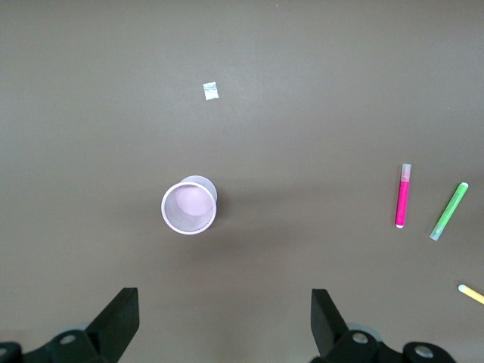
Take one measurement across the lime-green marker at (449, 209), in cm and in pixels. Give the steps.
True size ≈ 12.9 cm
Edges: (432, 238), (465, 183)
Size in the image = √((465 − 432)² + (238 − 183)²) = 64 px
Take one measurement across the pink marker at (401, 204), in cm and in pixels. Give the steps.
True size ≈ 13.1 cm
Edges: (399, 228), (406, 164)
Size in the image = √((406 − 399)² + (228 − 164)²) = 64 px
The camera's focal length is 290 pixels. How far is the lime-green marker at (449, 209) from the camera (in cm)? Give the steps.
Depth = focal length × true size / size in the image = 290 × 12.9 / 64 = 58.5 cm
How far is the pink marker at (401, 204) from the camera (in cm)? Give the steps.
Depth = focal length × true size / size in the image = 290 × 13.1 / 64 = 59.4 cm
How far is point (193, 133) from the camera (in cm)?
56.1
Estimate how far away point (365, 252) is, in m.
0.617
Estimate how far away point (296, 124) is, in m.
0.565
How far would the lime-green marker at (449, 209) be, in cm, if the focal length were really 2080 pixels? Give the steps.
Depth = focal length × true size / size in the image = 2080 × 12.9 / 64 = 419.2 cm
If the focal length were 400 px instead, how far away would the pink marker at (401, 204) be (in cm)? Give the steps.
Depth = focal length × true size / size in the image = 400 × 13.1 / 64 = 81.9 cm
